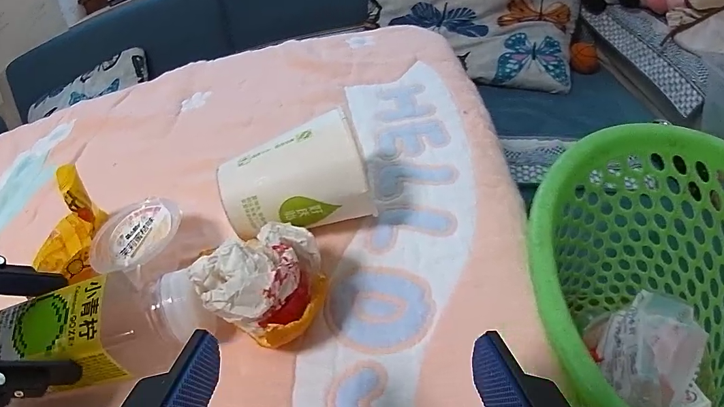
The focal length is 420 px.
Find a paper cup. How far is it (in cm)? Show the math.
Location: (306, 180)
Edges: (220, 195), (363, 159)
Size in the image = sqrt((363 - 220)**2 + (195 - 159)**2) = 147 px
Actual size ~ 8.4 cm
Distance from the camera = focal length * actual size / size in the image = 420 * 8.4 / 147 = 24.0 cm
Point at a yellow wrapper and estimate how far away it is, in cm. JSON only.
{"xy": [63, 253], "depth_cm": 24.7}
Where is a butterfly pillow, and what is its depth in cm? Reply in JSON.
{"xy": [506, 7], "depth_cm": 93.4}
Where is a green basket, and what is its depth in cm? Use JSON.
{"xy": [654, 207], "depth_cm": 29.2}
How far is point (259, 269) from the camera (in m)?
0.18
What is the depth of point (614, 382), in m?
0.28
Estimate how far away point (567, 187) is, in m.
0.24
